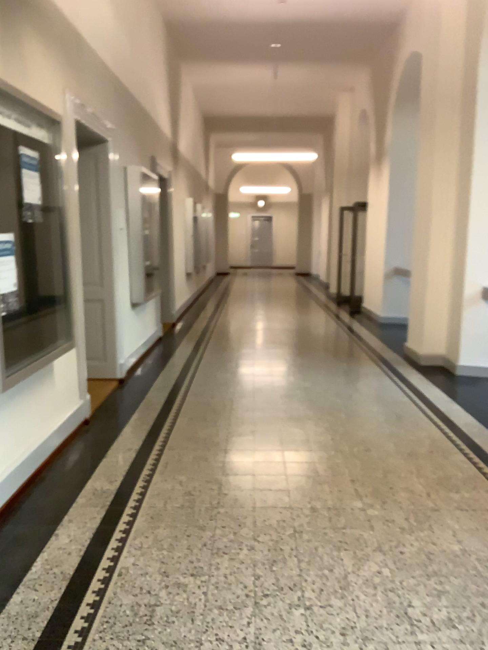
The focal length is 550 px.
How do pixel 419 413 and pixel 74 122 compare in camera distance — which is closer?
pixel 74 122

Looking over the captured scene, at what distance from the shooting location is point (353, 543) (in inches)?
104

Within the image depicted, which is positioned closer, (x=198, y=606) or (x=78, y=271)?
(x=198, y=606)

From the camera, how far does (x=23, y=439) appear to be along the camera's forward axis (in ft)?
10.5

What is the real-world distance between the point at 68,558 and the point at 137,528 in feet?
1.22

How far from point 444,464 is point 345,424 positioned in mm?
894

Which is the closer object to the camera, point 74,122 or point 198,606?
point 198,606

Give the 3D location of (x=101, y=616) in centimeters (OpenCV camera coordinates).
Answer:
(-56, 114, 213)

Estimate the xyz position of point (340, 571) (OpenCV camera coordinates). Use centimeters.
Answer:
(42, 110, 243)

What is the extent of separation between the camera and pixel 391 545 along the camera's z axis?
8.63ft

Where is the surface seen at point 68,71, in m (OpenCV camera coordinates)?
(-1.30, -1.85, 4.03)

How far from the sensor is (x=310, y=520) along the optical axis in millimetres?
2857

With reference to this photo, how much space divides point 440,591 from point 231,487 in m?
1.30

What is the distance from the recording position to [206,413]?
4.52 m

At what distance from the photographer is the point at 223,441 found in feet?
12.9

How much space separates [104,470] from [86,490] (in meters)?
0.28

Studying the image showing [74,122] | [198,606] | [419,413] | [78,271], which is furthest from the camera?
[419,413]

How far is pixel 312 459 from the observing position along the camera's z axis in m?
3.62

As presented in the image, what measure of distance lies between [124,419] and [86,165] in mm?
2249

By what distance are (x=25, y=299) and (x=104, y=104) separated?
2.51 m

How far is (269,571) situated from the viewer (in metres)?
2.43

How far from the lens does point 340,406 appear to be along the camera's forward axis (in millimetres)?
4715

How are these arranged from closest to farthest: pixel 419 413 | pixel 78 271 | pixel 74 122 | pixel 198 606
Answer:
pixel 198 606 < pixel 78 271 < pixel 74 122 < pixel 419 413
